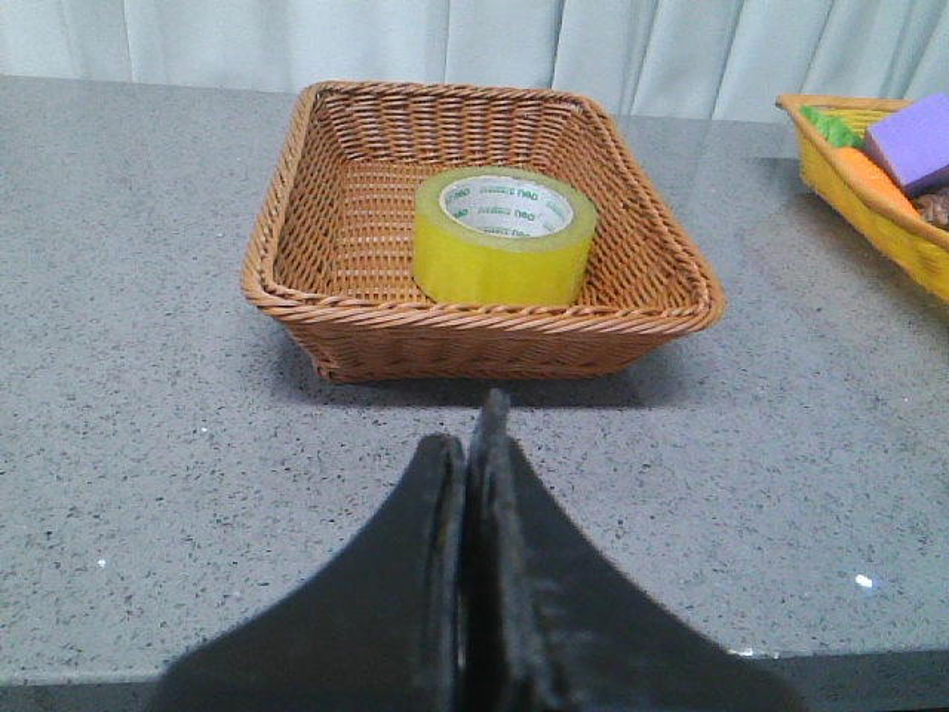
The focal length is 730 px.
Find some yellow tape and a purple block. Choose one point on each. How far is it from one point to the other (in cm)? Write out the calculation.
Yellow tape: at (536, 241), depth ≈ 40.8 cm
Purple block: at (908, 141), depth ≈ 58.9 cm
Gap across the image ≈ 32.9 cm
Depth gap = 58.9 - 40.8 = 18.1 cm
Distance = √(gap across the image² + depth gap²) = √(32.9² + 18.1²) = 37.6 cm
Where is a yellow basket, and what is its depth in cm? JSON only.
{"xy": [914, 244], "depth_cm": 49.6}
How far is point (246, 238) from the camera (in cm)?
51.1
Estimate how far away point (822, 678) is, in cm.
28.7
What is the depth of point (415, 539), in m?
0.083
